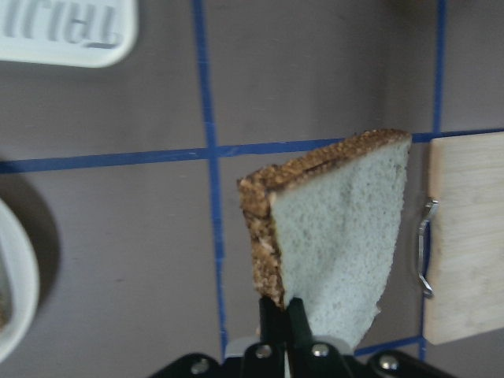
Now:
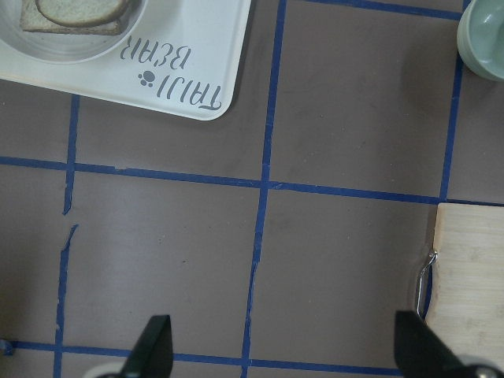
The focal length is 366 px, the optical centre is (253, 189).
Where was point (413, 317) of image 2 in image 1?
on the gripper
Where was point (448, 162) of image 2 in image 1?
[439, 85]
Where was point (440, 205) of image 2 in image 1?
[435, 141]
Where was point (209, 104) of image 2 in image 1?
[101, 40]
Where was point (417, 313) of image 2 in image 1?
[419, 275]
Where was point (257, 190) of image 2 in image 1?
[204, 161]
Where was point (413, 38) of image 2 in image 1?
out of view
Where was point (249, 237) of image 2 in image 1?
[203, 228]
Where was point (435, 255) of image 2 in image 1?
[434, 205]
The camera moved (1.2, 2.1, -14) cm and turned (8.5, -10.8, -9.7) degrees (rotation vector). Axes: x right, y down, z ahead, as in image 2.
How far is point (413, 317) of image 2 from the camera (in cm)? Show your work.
In image 1: it moves with the camera, so can't triangulate
Depth: about 13.7 cm
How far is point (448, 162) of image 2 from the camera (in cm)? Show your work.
In image 1: (439, 85)
Lens distortion: small
Without the rotation = (439, 85) rotated by (-8.5, 10.8, 9.7) degrees = (542, 174)
Disparity in x = 542 - 448 = 94 px
Pixels from centre = 542 - 253 = 289 px
Depth = (focal length * move right - pixels from centre * move ahead) / disparity = (366 * 1.2 - 289 * (-14)) / 94 = (439.2 - (-4046)) / 94 = 4485.2 / 94 = 47.7 cm
